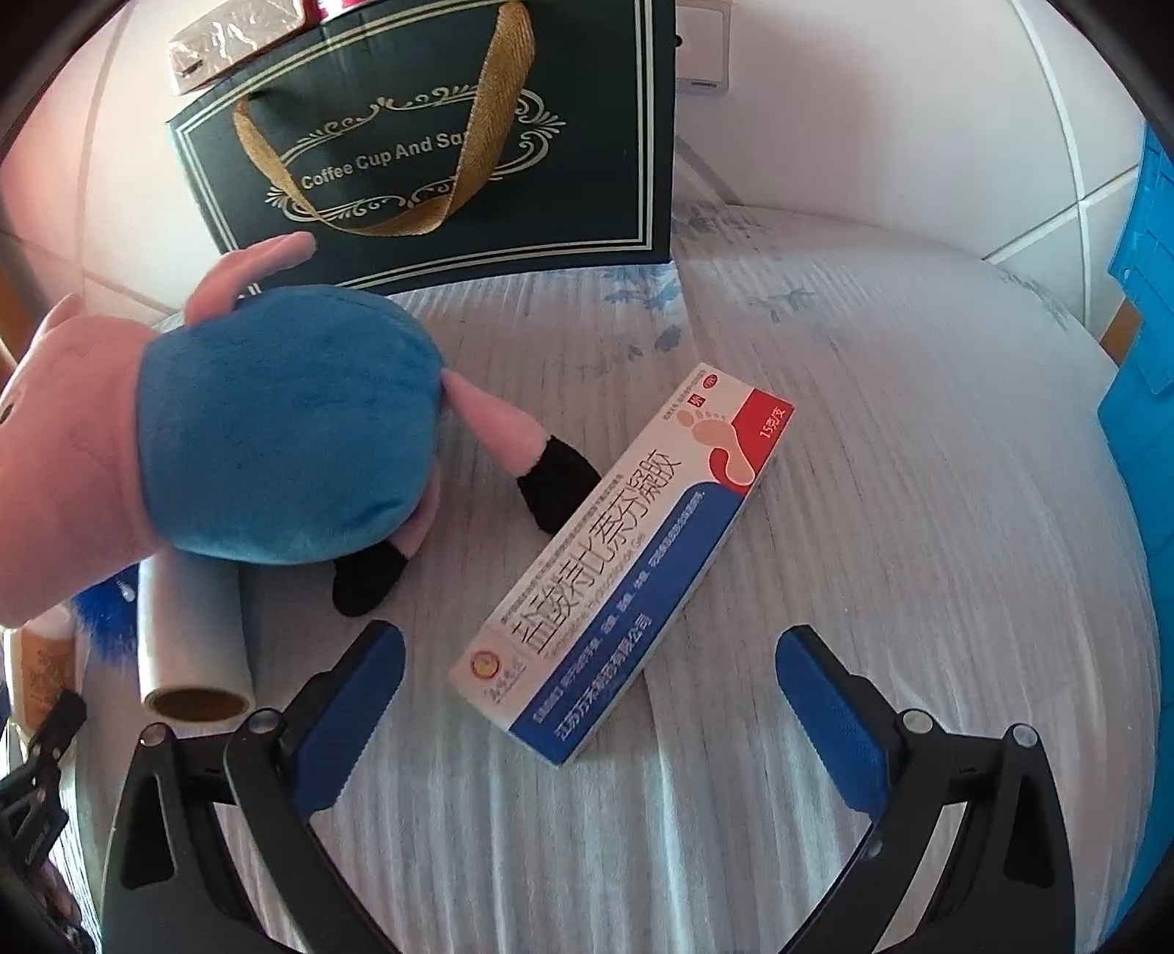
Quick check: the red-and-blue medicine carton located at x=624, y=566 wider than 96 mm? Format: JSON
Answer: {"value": false}
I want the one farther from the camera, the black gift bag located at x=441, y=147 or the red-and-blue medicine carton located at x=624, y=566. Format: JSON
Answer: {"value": "black gift bag"}
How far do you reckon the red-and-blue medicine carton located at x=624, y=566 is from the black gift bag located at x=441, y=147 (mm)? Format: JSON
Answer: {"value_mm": 210}
